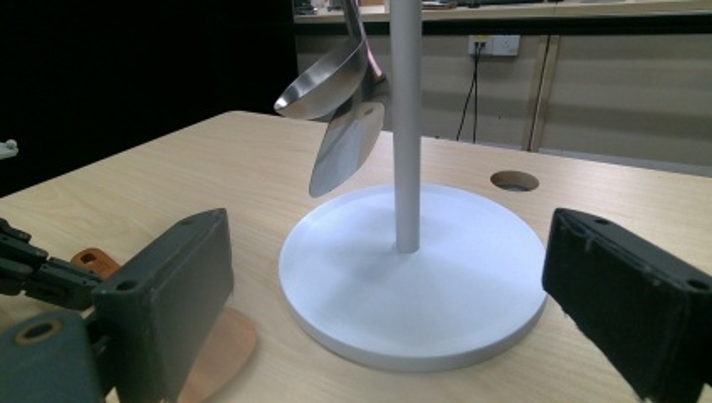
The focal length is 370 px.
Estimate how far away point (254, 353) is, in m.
0.230
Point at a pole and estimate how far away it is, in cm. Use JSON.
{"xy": [405, 126], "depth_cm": 23.5}
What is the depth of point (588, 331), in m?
0.083
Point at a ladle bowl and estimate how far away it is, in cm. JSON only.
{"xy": [324, 83], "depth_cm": 19.3}
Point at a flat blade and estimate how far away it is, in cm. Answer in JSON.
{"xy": [350, 146], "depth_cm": 27.4}
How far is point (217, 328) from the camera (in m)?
0.236
